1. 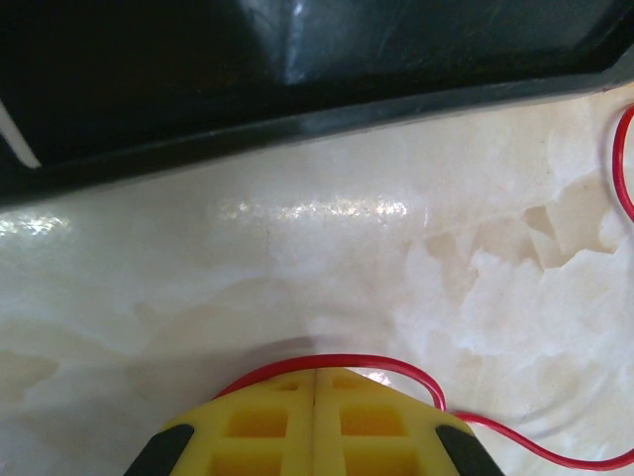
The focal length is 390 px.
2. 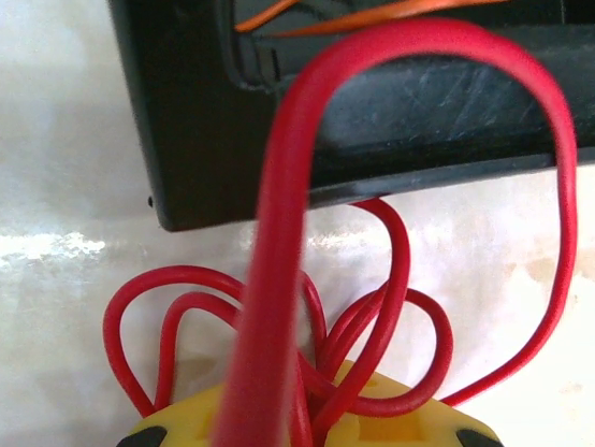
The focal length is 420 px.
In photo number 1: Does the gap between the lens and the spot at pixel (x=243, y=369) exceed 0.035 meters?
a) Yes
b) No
a
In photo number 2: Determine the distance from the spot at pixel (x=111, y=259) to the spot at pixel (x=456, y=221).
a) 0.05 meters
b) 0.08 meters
b
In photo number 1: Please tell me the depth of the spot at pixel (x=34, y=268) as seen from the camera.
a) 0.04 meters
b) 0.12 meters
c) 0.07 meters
c
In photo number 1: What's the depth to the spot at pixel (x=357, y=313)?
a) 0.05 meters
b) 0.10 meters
b
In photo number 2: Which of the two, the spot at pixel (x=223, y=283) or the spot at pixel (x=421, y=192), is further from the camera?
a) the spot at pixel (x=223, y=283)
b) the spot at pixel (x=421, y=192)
b
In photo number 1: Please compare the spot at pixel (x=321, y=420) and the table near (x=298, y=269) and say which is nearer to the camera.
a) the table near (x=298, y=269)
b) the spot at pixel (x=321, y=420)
b
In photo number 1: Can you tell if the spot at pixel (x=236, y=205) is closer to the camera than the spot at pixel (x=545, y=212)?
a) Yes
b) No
a
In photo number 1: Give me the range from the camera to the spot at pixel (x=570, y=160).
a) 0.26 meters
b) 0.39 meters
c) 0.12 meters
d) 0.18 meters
c
